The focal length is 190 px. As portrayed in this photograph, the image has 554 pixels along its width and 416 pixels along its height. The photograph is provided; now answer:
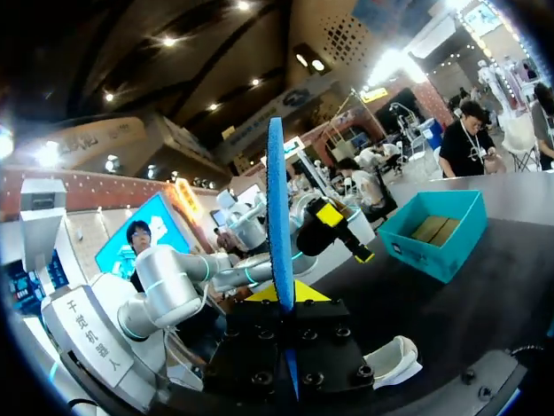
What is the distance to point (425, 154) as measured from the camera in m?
2.94

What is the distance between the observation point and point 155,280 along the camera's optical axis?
1.087 feet

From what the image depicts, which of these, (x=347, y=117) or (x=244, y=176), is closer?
(x=347, y=117)

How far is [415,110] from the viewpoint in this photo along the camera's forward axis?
13.141 feet

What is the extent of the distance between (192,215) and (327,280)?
180.20 inches

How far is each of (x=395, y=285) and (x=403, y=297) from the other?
3.07 inches

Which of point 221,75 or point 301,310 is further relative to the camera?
point 221,75

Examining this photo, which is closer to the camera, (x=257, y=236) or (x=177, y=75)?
(x=257, y=236)

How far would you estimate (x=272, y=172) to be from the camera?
8.6cm

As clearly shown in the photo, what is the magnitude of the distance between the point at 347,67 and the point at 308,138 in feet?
10.12

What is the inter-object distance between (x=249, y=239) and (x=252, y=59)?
5627 millimetres

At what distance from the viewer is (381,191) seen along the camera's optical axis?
2033mm

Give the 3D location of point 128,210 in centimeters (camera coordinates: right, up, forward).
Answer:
(-277.6, -2.7, 268.0)

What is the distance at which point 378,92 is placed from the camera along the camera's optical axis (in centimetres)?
444.9

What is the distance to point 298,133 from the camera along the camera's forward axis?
6829 mm

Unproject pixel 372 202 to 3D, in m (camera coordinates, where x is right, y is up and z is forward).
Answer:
(1.179, 0.072, 2.094)

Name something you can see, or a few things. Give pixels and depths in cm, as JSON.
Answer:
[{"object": "insole", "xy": [279, 252], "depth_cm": 8.4}]

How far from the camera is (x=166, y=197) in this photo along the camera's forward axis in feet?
4.58
